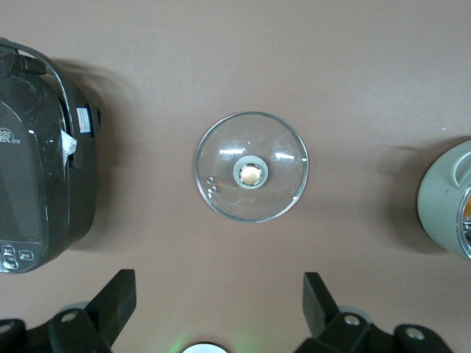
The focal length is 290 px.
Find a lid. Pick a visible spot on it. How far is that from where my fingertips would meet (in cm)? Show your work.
Where the fingertips would meet: pixel (219, 287), depth ≈ 16.4 cm
Lid: pixel (250, 198), depth ≈ 62.8 cm
Ahead = object depth - fingertip depth = 62.8 - 16.4 = 46.4 cm
Right of the fingertips ≈ 3.8 cm
Down from the fingertips ≈ -2.0 cm
Straight-line distance = sqrt(ahead^2 + right^2 + down^2) = sqrt(46.4^2 + 3.8^2 + (-2.0)^2) = 46.6 cm
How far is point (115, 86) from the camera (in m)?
0.586
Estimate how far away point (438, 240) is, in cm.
56.7
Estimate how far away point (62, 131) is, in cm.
45.3
